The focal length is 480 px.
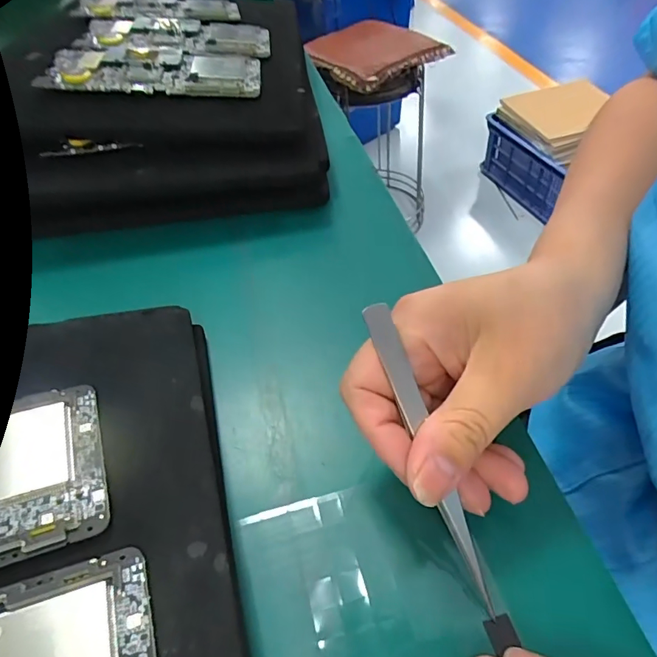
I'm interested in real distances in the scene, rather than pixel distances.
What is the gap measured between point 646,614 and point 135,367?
0.854ft

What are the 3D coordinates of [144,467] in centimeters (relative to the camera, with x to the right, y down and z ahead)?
(-7.5, 5.7, 19.5)

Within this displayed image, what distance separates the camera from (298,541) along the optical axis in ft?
0.652

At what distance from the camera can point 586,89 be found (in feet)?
4.308

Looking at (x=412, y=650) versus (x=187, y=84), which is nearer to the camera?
(x=412, y=650)

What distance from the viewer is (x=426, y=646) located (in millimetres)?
176

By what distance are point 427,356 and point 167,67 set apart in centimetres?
31.1

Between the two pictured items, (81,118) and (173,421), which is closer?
(173,421)

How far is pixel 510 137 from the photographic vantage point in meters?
1.377

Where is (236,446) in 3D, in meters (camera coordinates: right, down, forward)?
(-0.044, 0.056, 0.227)

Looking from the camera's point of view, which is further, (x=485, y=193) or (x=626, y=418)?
(x=485, y=193)

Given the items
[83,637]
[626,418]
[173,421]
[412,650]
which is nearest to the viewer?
[83,637]

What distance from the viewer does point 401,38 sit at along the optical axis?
1.093m

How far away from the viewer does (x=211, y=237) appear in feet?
1.101

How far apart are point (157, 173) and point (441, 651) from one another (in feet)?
1.006

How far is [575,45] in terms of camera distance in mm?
2146

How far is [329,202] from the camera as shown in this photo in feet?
1.137

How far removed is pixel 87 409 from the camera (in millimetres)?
209

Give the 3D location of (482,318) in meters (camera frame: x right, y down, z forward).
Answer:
(0.058, -0.004, 0.181)

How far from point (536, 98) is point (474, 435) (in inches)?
55.21

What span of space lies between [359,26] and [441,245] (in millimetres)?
687

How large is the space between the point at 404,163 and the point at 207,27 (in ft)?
4.786

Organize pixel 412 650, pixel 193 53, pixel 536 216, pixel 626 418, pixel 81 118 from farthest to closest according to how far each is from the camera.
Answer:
pixel 536 216 > pixel 193 53 > pixel 81 118 > pixel 626 418 > pixel 412 650
